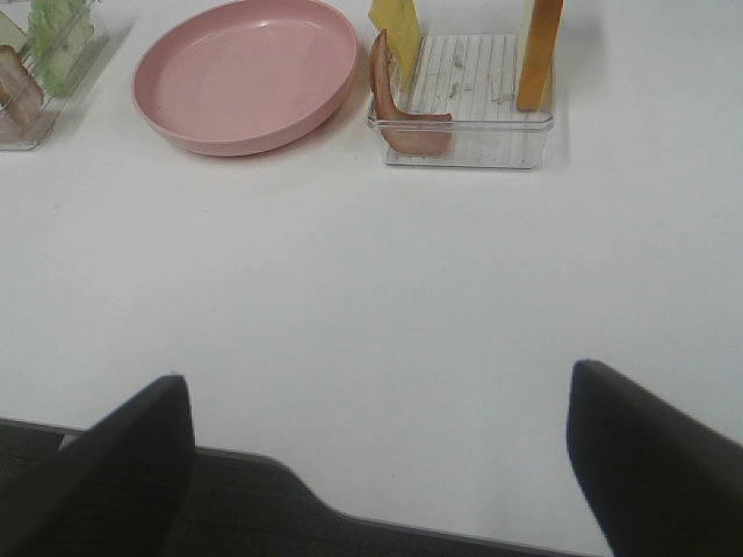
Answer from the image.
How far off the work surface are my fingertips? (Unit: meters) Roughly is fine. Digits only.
0.22
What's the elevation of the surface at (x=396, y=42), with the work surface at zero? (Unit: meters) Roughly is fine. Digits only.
0.04
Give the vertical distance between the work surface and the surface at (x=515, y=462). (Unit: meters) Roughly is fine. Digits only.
0.00
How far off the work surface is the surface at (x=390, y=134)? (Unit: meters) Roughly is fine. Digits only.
0.03
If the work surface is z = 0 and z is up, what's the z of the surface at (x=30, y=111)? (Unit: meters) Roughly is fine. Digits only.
0.02
